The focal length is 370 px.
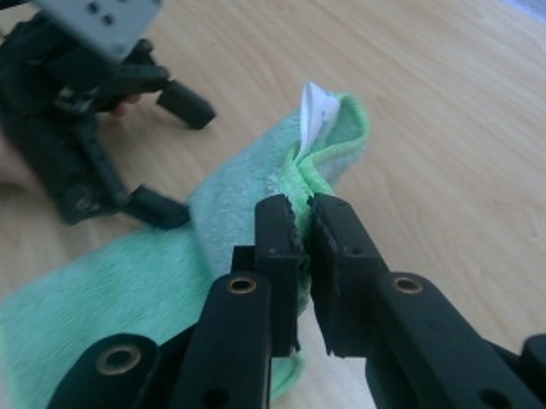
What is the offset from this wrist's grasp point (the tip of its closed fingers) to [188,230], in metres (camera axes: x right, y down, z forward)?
(-0.060, 0.010, 0.118)

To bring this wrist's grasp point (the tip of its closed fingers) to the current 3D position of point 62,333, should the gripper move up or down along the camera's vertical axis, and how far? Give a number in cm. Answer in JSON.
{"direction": "down", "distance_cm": 6.3}

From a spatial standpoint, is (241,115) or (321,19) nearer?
(241,115)

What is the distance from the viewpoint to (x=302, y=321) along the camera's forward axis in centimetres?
21.0

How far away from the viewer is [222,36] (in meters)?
0.361

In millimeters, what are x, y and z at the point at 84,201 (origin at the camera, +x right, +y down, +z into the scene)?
(-99, -1, 193)

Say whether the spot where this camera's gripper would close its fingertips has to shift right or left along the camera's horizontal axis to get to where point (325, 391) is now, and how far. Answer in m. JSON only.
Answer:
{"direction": "right", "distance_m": 0.020}

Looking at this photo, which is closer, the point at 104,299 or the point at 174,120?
the point at 104,299

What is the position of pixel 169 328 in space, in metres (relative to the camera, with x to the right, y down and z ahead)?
(-0.056, 0.068, 0.201)

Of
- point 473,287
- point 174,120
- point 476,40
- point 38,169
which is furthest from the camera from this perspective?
point 476,40

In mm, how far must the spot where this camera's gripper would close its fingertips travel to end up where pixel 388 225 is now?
149

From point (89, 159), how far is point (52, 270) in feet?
0.265

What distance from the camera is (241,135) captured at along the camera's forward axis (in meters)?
0.288

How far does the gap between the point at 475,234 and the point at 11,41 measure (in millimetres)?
282

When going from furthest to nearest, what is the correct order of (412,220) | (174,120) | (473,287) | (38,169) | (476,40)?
(476,40)
(174,120)
(412,220)
(473,287)
(38,169)

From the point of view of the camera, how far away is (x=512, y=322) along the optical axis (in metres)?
0.210

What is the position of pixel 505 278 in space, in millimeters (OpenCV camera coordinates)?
(141, 45, 225)

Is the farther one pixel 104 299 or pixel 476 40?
pixel 476 40

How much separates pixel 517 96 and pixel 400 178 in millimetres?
145

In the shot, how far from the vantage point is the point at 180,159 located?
27.5cm

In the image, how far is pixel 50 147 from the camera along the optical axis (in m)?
0.186

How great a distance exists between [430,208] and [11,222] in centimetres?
28.3

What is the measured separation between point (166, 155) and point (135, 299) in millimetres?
114

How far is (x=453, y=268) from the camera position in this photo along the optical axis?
228 mm

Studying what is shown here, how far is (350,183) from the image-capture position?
26.4 cm

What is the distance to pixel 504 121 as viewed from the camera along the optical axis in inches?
11.70

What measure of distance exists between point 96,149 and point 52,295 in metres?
0.086
